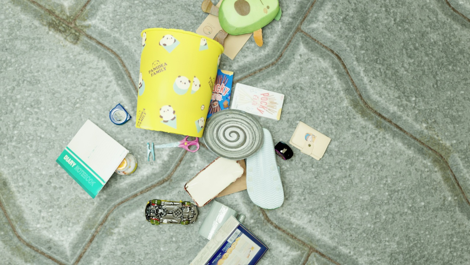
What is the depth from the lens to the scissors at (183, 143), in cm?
101.2
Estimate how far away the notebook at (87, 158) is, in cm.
91.5
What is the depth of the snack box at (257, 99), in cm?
105.5
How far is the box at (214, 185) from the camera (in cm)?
97.3
